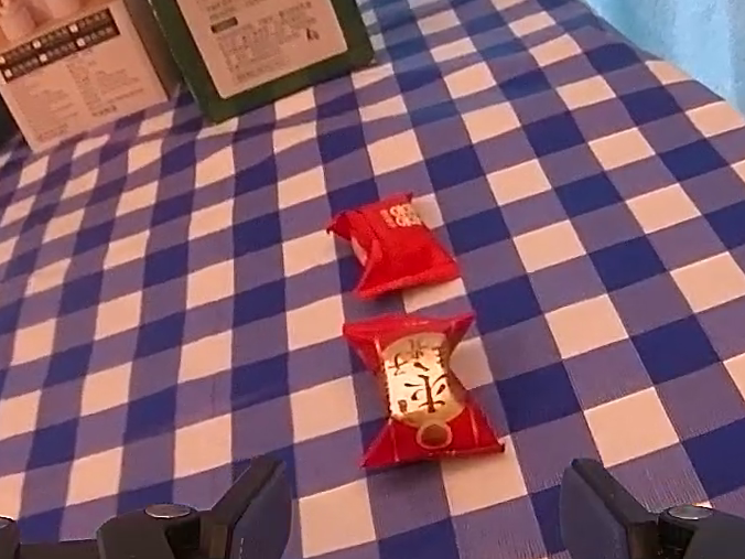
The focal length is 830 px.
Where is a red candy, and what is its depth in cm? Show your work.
Position in the image: (387, 234)
Edges: (377, 202), (406, 288)
Apparent size = sqrt((406 - 377)^2 + (288 - 202)^2) = 91 px
Physical size: about 4.5 cm
Distance from the camera = focal length * physical size / apparent size = 830 * 4.5 / 91 = 41.0 cm
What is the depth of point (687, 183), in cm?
38.7
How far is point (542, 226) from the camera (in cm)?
39.2
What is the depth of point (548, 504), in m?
0.280
